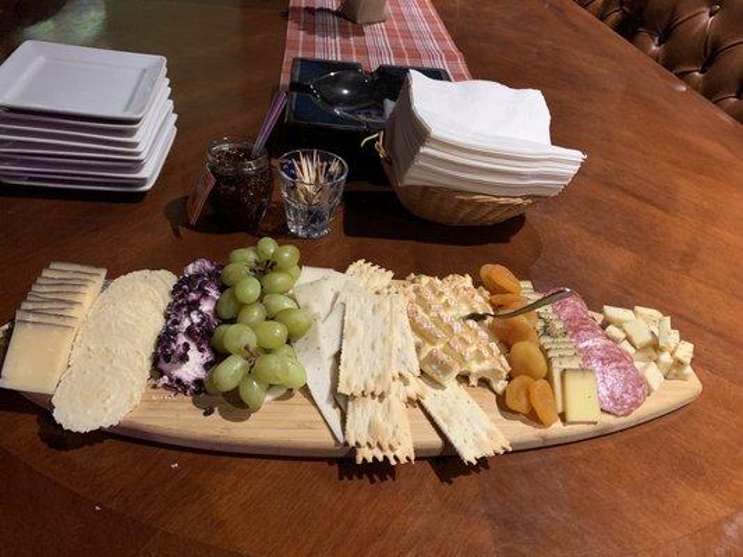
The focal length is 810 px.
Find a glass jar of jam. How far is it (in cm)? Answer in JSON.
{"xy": [239, 183], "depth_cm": 81.6}
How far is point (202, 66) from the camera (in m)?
1.15
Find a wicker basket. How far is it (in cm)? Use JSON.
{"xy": [452, 201], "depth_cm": 83.8}
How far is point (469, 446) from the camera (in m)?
0.66
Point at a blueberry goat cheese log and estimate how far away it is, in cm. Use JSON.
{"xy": [190, 329], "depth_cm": 67.8}
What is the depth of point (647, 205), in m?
1.01
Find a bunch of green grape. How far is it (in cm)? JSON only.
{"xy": [258, 323], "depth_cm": 68.2}
